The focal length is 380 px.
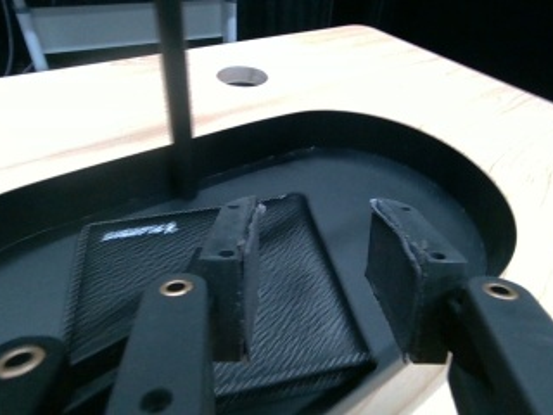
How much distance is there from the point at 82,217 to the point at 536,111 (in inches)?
15.64

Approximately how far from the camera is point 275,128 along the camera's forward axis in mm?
242

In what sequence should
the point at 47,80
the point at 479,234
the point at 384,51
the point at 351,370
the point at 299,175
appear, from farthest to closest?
1. the point at 384,51
2. the point at 47,80
3. the point at 299,175
4. the point at 479,234
5. the point at 351,370

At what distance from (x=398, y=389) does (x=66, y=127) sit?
27.1cm

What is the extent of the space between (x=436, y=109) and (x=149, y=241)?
0.930ft

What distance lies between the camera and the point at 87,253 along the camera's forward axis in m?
0.169

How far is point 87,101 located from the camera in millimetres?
304

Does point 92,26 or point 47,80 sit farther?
point 92,26

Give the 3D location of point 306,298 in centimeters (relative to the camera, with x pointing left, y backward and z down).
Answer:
(-1.3, -15.5, 3.7)

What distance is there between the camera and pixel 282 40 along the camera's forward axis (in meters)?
0.449

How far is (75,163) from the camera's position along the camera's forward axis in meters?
0.244

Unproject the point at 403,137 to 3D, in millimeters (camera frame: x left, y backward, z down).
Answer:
(-84, -248, -46)

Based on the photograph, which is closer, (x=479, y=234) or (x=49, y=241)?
(x=49, y=241)

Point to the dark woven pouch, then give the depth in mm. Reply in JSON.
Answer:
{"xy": [171, 260], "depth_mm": 166}

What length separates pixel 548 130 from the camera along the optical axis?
1.072 feet

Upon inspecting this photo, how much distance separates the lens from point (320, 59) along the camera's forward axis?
414 mm

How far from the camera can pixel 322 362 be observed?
135mm

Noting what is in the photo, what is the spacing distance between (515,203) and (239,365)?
0.214 m
